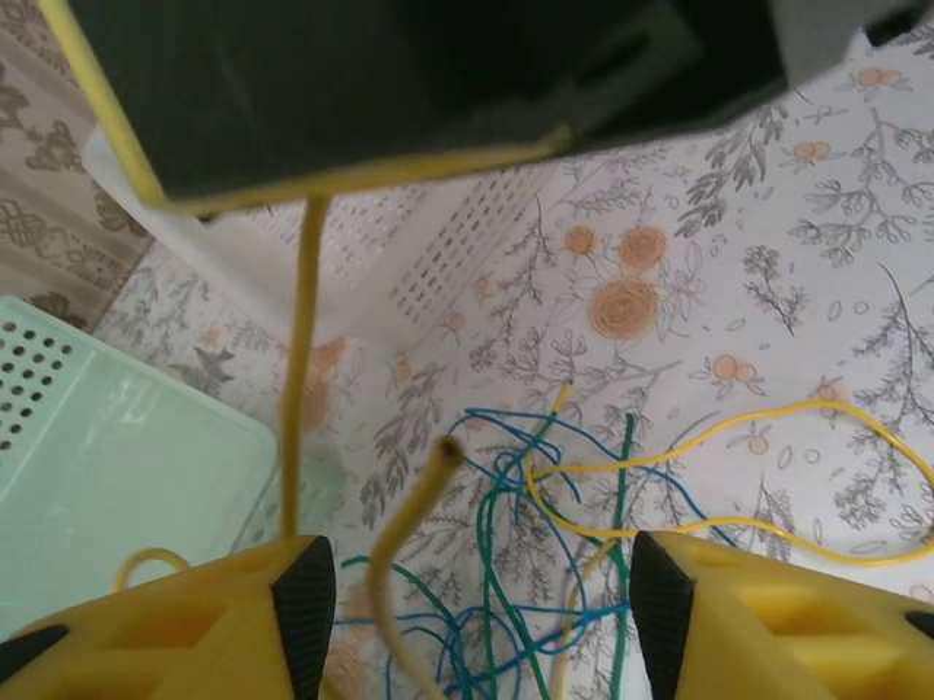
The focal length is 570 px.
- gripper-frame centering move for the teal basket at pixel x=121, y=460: Left 27.1 cm, down 19.2 cm.
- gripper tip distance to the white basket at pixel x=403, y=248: 19.2 cm.
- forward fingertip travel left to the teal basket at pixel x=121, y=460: 28.2 cm.
